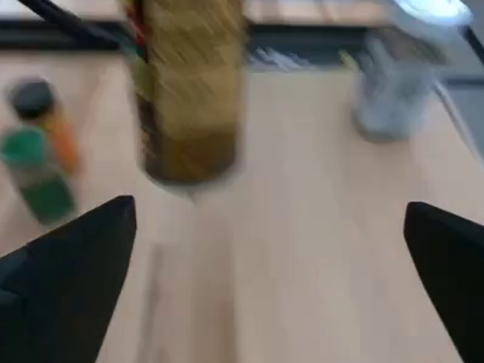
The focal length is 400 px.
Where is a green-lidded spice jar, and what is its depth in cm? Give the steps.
Location: (23, 145)
Edges: (16, 184), (56, 164)
Size in pixels = √((56 - 16)² + (184 - 164)²) = 45 px
Physical size ≈ 4.0 cm
Depth = focal length × physical size / size in pixels = 400 × 4.0 / 45 = 35.6 cm
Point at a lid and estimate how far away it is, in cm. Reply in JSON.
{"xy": [32, 99], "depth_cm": 38.9}
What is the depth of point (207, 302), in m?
0.37
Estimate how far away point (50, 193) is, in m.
0.39
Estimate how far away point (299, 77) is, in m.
0.37
